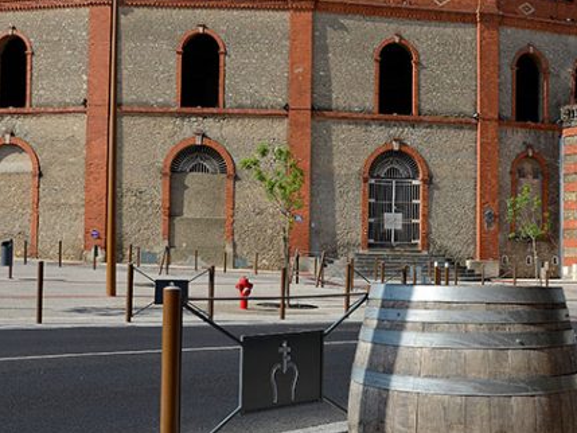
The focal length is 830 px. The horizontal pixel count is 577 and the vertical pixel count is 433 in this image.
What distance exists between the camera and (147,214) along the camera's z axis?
1241 inches

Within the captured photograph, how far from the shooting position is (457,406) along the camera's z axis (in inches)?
117

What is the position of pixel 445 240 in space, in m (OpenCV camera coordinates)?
(6.20, 0.93, 32.47)

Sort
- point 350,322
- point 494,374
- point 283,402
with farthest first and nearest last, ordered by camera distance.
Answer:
point 350,322
point 283,402
point 494,374

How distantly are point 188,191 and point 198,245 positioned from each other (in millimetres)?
2108

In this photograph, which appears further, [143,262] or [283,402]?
[143,262]

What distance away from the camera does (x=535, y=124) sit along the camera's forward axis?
33.9 meters

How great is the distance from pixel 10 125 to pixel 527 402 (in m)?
32.1

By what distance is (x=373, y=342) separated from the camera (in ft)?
10.7

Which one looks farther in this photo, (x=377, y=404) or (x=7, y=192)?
(x=7, y=192)

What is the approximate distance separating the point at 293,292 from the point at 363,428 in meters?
19.3

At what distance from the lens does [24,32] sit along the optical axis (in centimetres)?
3260

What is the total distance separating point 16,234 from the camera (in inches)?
1275

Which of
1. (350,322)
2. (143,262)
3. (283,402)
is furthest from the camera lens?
(143,262)

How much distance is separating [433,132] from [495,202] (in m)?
3.72

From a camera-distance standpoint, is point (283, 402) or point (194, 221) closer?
point (283, 402)

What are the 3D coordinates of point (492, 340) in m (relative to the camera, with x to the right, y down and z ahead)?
(0.76, 0.46, 3.04)

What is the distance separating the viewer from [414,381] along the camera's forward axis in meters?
3.06

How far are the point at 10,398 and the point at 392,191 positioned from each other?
26.5 meters

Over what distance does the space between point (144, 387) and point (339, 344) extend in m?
4.06

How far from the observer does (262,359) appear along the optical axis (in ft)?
16.0

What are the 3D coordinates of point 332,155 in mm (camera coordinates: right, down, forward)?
(1723, -2364, 32088)

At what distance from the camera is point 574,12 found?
34788 mm
